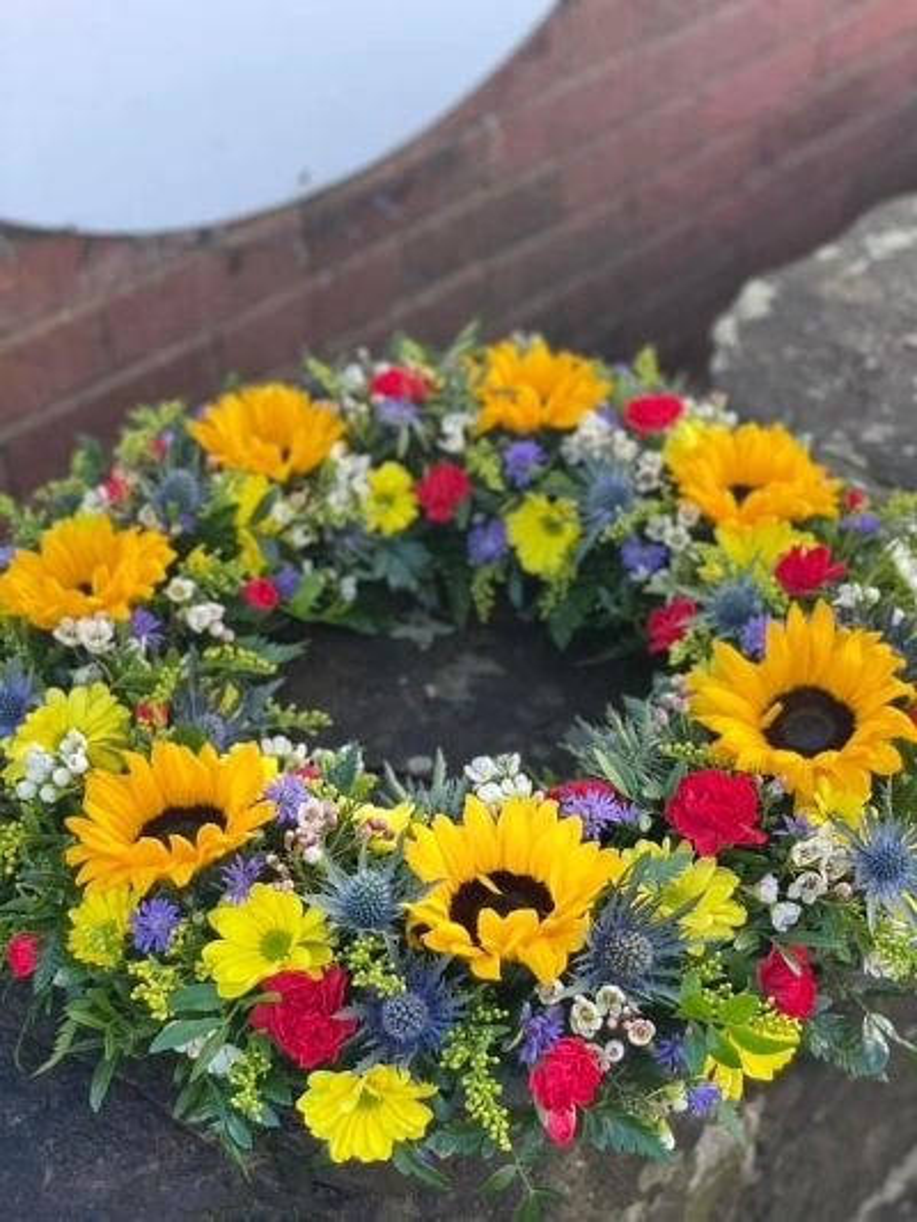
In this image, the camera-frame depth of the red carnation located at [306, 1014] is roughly 1.25 meters.
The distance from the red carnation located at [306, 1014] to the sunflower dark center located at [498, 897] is 0.12 meters.
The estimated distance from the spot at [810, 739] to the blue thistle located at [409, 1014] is 0.29 meters.
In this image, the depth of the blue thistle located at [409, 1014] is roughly 1.24 meters.
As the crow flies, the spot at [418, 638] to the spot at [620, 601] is 0.14 meters.
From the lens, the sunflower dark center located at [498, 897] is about 1.29 meters away.
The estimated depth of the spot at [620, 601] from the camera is 1.58 meters.
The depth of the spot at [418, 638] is 1.62 meters.
